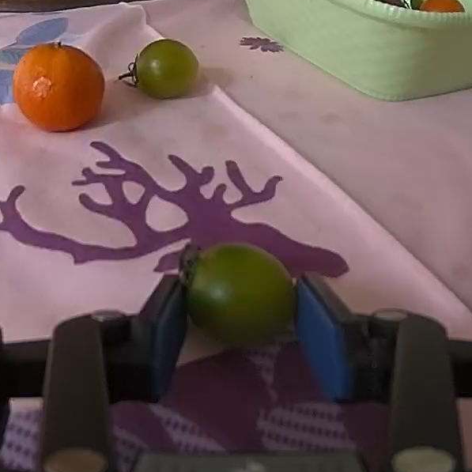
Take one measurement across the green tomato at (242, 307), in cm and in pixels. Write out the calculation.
Actual size ≈ 2.7 cm
Edges: (234, 243), (247, 348)
Size in the image = sqrt((247 - 234)^2 + (348 - 243)^2) = 106 px
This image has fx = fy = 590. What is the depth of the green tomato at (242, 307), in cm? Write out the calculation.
Distance from the camera = focal length * actual size / size in the image = 590 * 2.7 / 106 = 15.0 cm
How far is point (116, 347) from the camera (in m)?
0.102
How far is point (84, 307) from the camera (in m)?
0.164
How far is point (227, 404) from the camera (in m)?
0.144
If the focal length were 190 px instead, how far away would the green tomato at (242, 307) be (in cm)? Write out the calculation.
Distance from the camera = focal length * actual size / size in the image = 190 * 2.7 / 106 = 4.8 cm
